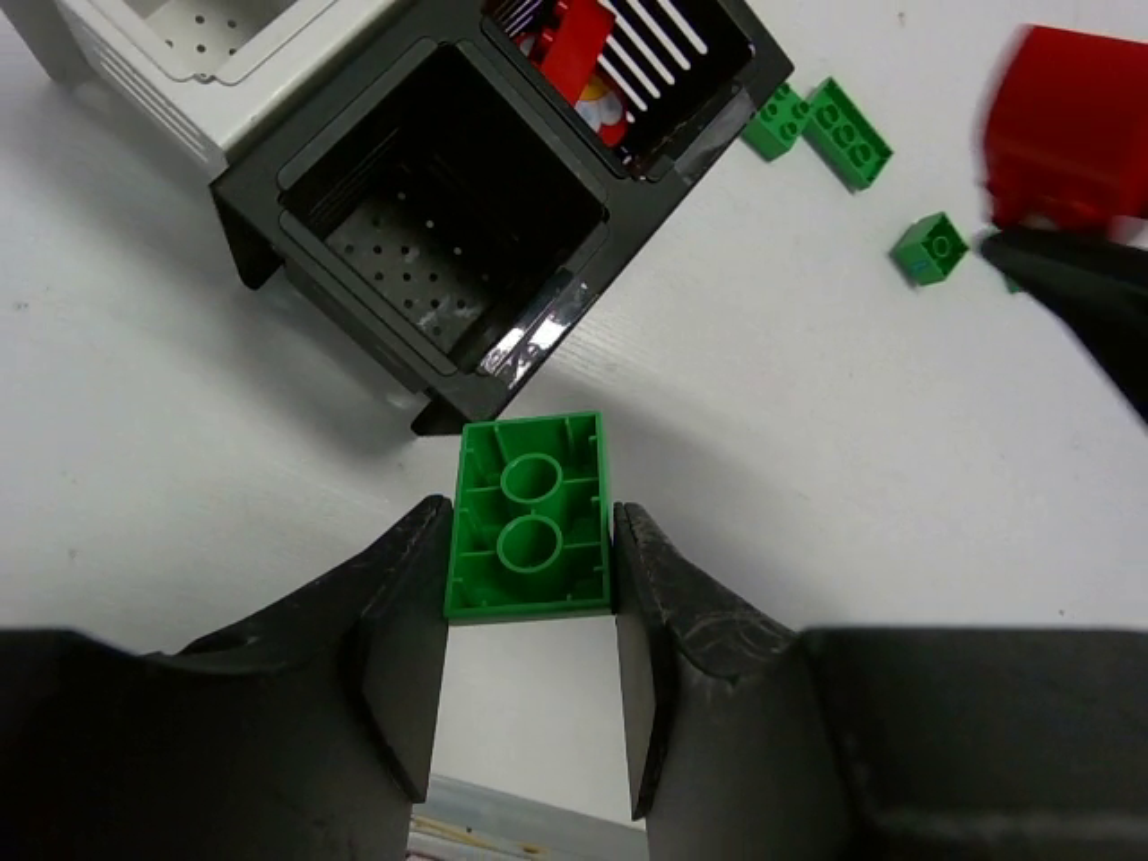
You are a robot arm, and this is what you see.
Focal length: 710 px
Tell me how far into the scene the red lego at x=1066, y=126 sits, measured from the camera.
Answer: Roughly 14.4 centimeters
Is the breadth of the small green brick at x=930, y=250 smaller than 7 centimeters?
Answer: Yes
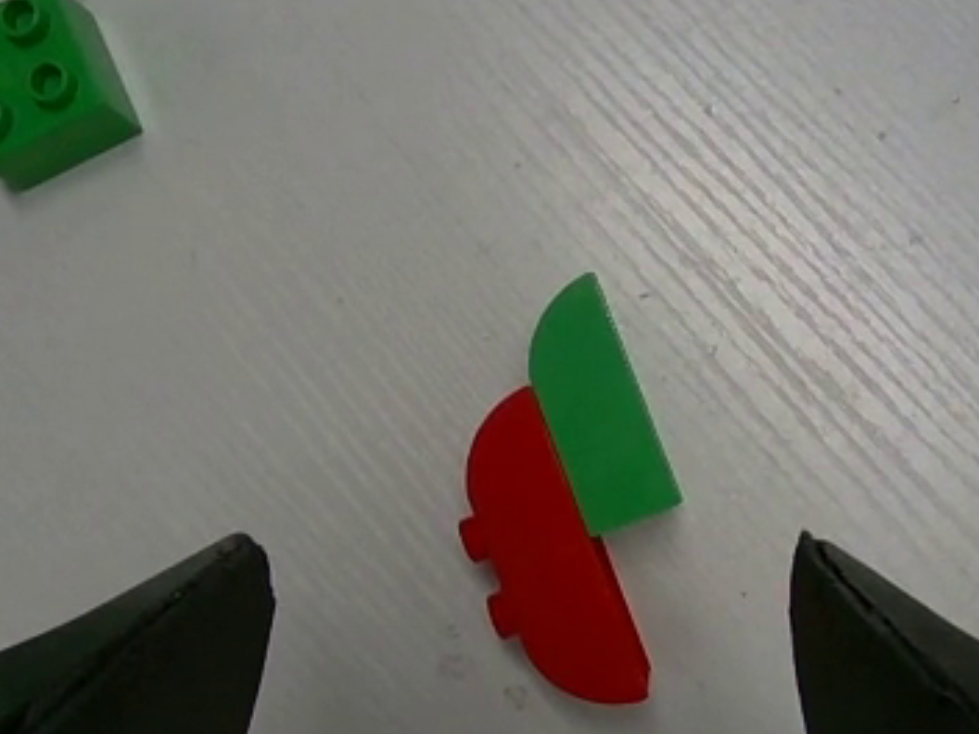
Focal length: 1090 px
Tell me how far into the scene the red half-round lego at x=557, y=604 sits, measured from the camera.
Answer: Roughly 20.6 centimeters
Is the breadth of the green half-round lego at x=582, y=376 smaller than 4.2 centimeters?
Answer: Yes
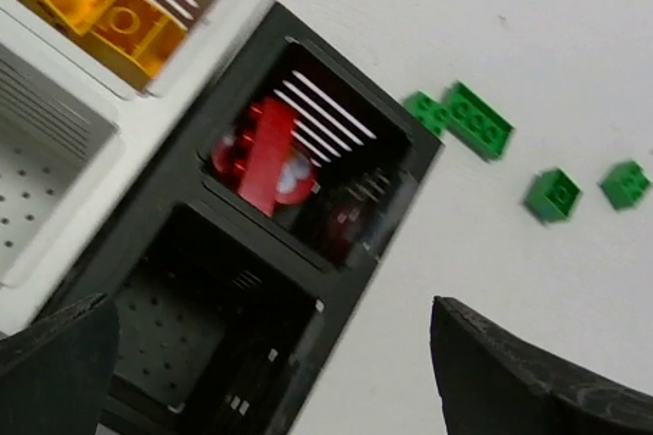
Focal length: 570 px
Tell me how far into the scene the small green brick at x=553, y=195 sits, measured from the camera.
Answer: Roughly 45.3 centimeters
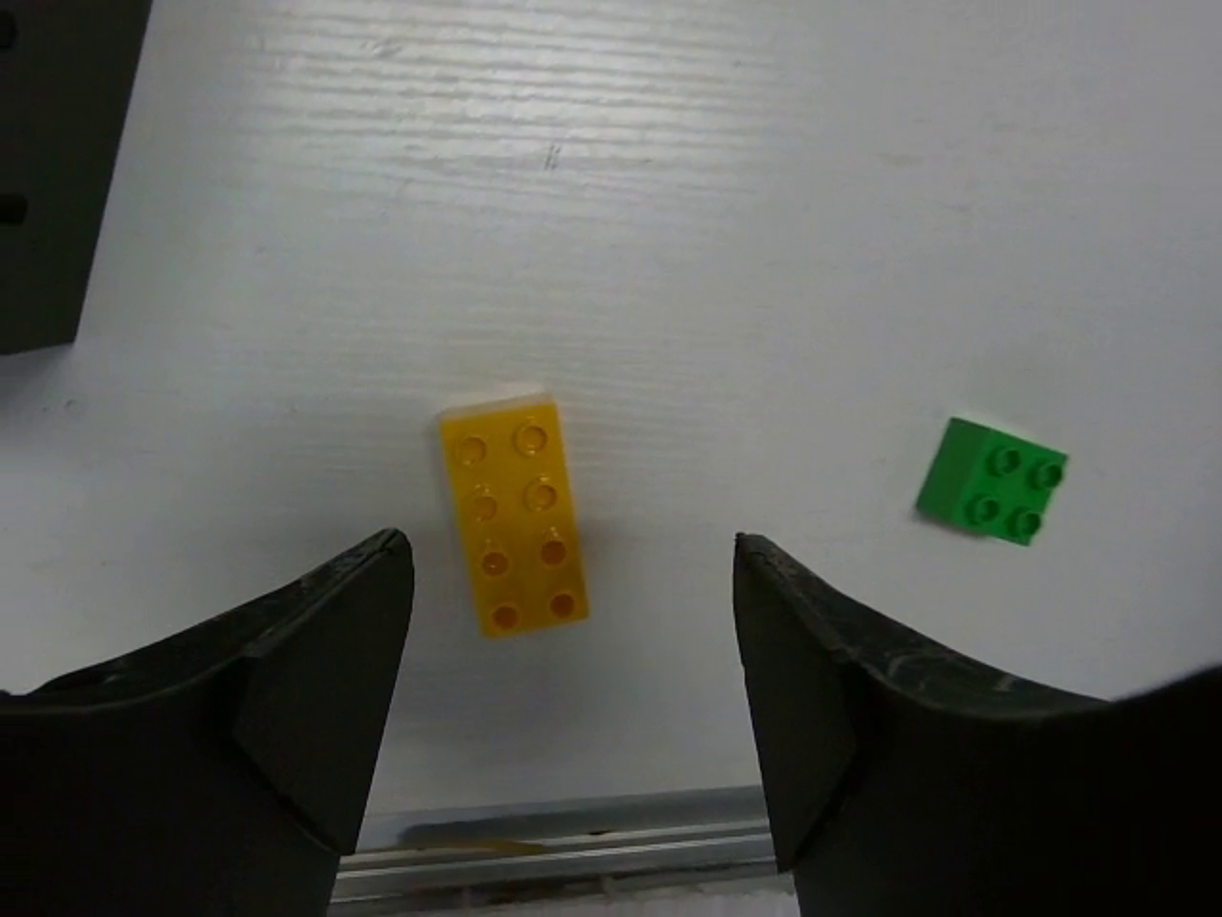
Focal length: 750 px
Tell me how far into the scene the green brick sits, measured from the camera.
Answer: Roughly 22.9 centimeters
